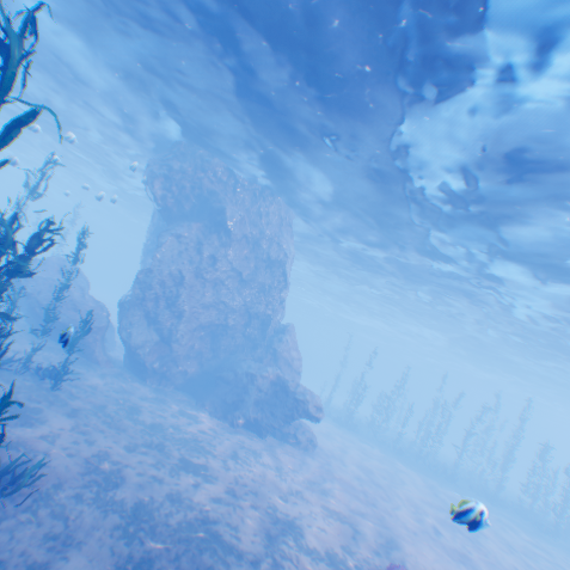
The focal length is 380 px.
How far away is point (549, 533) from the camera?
27752 mm

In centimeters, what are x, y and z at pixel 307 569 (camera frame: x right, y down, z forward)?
(51, 679, 898)

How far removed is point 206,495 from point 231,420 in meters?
7.95

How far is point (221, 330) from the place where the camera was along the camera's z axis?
21.8 metres

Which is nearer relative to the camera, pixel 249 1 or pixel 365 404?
pixel 249 1

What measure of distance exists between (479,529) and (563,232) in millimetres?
15391

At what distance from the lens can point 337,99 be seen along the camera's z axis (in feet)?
42.6

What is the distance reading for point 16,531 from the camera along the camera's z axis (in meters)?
6.87

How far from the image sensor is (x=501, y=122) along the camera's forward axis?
11.1 metres

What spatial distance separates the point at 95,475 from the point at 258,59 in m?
13.1

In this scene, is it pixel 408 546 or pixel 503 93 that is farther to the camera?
pixel 408 546

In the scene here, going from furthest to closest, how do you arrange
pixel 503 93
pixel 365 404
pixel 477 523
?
pixel 365 404 > pixel 503 93 > pixel 477 523

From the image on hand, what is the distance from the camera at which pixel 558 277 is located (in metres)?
18.8

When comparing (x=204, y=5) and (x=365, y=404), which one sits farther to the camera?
(x=365, y=404)

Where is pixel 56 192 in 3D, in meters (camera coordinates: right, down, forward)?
(-42.61, -16.99, 69.28)

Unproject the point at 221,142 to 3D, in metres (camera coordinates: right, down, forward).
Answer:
(-3.33, -7.30, 19.76)

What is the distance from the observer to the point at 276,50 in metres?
11.9

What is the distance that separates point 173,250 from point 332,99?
11.1m

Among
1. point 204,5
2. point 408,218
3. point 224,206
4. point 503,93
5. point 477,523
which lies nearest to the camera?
point 477,523

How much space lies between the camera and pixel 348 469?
20065 mm

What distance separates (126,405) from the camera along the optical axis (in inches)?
566

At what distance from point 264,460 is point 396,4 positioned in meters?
15.3

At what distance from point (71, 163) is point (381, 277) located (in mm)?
33751
